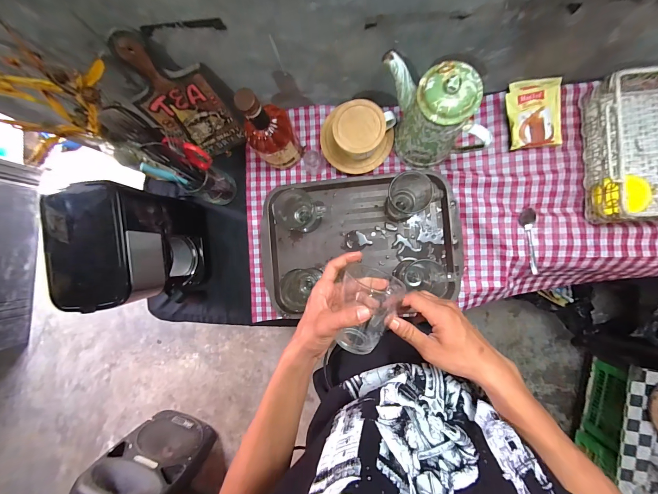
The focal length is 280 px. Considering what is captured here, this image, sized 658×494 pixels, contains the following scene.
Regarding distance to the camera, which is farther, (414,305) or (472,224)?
(472,224)

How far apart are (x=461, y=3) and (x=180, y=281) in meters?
0.683

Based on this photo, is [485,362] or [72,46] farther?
[72,46]

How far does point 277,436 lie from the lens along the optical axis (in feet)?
1.085

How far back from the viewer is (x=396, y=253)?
619mm

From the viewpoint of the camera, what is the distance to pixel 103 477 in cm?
93.4

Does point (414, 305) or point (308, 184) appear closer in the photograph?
point (414, 305)

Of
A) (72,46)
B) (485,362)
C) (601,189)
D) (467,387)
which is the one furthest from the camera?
(601,189)

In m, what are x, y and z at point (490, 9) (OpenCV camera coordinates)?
(0.220, -0.325, 0.381)

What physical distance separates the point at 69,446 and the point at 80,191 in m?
1.589

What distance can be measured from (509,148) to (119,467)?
1507 mm

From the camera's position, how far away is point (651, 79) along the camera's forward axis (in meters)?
0.495

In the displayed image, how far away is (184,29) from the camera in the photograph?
1.336ft

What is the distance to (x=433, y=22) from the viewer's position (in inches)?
15.95

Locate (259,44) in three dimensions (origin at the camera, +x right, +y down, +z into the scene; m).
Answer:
(-0.110, -0.321, 0.441)

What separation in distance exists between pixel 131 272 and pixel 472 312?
1288 mm

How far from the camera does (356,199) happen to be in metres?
0.629

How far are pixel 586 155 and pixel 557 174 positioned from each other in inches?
2.38

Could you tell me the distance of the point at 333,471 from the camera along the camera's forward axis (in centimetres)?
23.2

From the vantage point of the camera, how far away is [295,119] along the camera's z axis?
2.090 ft

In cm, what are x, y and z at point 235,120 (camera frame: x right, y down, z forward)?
(-20.0, -26.9, 59.2)

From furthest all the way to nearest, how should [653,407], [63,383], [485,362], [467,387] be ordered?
[63,383]
[653,407]
[467,387]
[485,362]

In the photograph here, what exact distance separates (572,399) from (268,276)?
1.418 metres
